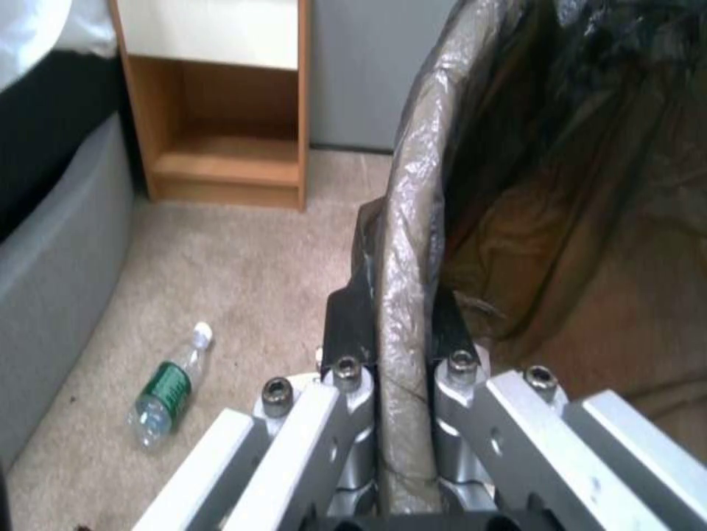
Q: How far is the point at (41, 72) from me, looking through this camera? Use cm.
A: about 53.5 cm
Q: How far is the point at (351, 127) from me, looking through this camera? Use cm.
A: about 118.5 cm
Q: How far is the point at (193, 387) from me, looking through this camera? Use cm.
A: about 59.1 cm
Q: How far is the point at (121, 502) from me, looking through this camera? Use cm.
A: about 47.3 cm
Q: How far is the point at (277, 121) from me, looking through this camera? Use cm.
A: about 116.9 cm
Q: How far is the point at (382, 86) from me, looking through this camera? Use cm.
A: about 111.7 cm
